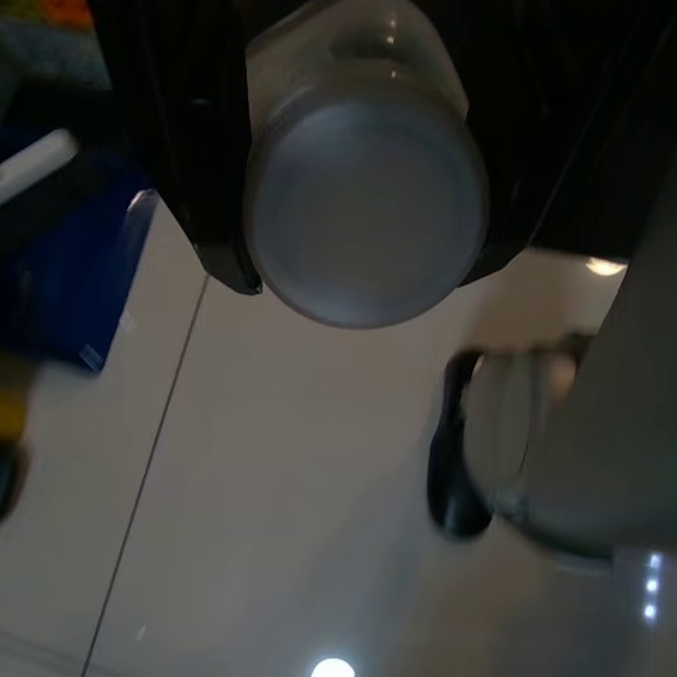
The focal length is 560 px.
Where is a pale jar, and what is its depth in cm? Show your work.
Pixel: (363, 210)
Edges: (248, 165), (483, 165)
Size in pixels = 483 - 248 = 235 px
Actual size ≈ 3.1 cm
Distance = focal length × actual size / size in pixels = 560 × 3.1 / 235 = 7.4 cm
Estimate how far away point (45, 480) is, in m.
0.599
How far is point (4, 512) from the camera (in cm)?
58.7
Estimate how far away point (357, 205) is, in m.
0.077
